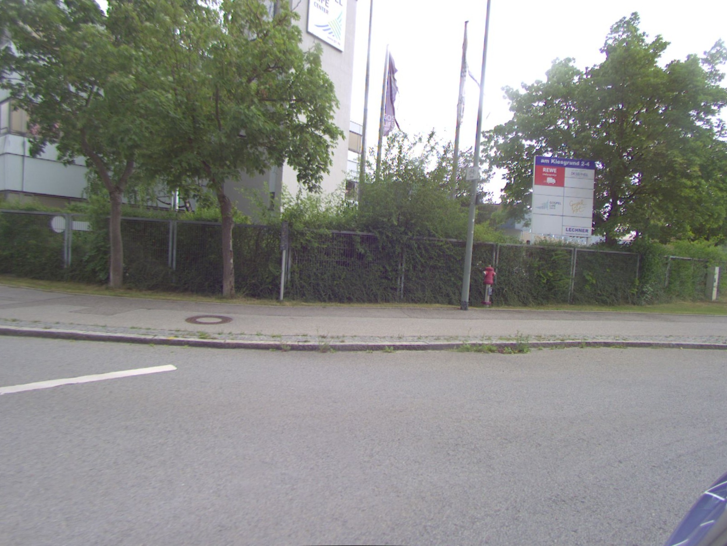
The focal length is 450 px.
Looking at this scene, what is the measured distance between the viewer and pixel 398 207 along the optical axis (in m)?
11.2

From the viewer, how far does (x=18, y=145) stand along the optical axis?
21.9 metres

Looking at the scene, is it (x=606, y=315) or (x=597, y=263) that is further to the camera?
(x=597, y=263)

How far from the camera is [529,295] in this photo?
13070 millimetres

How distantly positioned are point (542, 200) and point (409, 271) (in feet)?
18.8

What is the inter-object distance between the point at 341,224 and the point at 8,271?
8.95 m

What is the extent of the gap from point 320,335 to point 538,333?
4.17m

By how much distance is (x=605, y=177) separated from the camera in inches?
593

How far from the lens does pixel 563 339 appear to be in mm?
8094

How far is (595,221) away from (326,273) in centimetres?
930

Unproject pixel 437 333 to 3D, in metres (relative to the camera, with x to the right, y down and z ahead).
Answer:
(1.27, 0.99, 7.76)

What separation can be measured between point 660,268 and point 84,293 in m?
16.9

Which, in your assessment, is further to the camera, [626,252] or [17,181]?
[17,181]

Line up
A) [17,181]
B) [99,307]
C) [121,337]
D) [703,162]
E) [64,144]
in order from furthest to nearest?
1. [17,181]
2. [703,162]
3. [64,144]
4. [99,307]
5. [121,337]

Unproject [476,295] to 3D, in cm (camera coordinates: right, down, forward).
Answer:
(309, 59, 1238)

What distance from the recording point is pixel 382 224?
36.9 ft

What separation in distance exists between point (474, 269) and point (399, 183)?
3.10 meters

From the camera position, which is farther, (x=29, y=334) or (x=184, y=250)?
(x=184, y=250)

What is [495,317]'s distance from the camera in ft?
31.7

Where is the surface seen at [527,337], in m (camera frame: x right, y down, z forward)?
(2.82, 1.08, 7.83)

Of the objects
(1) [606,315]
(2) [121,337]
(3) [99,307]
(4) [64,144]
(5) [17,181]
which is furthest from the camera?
(5) [17,181]

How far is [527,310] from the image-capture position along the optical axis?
36.4 ft

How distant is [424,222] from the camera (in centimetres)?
1127
